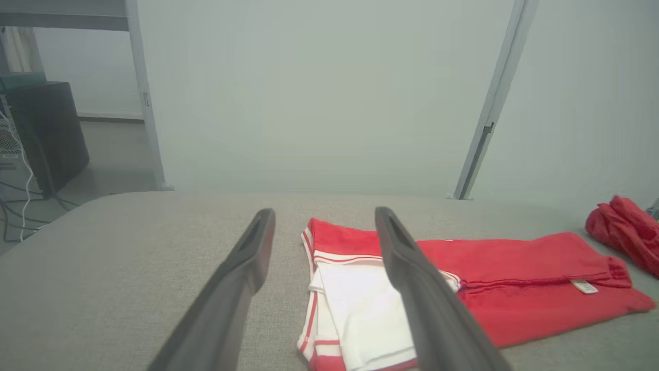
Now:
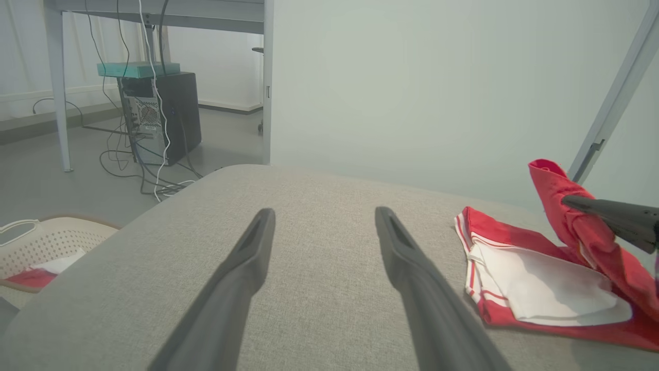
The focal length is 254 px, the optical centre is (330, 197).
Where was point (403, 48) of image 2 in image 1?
[295, 43]
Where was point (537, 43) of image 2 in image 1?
[425, 35]
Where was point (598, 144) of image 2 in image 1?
[489, 127]
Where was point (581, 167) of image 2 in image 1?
[477, 150]
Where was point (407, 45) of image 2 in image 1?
[299, 40]
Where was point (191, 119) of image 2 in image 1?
[69, 138]
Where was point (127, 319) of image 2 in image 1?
out of view
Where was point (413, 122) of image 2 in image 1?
[319, 122]
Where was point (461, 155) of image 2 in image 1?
[372, 151]
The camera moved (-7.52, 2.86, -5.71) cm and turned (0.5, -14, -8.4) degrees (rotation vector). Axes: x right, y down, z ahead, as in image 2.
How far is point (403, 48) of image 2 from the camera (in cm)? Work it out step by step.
In image 1: (295, 43)
Lens distortion: small
Corrected for the turn = (295, 43) rotated by (-0.5, 14, 8.4) degrees = (380, 46)
Disparity in x = 380 − 403 = -23 px
Pixels from centre = 380 − 330 = 50 px
Depth = (focal length × move right − pixels from centre × move ahead) ÷ disparity = (254 × (-7.52) − 50 × (-5.71)) ÷ (-23) = (-1910.08 − (-285.5)) ÷ (-23) = -1624.58 ÷ (-23) = 70.6 cm
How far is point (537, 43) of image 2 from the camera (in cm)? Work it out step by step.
In image 1: (425, 35)
Lens distortion: too large to triangulate
Estimated depth ≈ 63.3 cm
